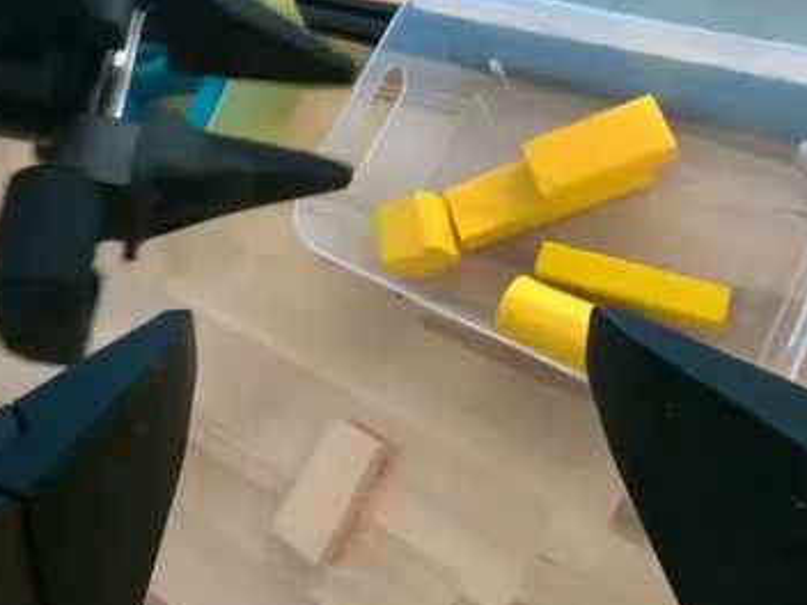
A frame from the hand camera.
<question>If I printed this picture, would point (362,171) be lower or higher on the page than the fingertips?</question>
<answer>Higher</answer>
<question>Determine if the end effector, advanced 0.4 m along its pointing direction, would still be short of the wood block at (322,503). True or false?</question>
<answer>False</answer>
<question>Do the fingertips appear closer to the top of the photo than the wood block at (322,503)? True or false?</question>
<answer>True</answer>
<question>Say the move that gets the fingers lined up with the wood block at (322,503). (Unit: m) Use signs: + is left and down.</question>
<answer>[+0.013, +0.191]</answer>
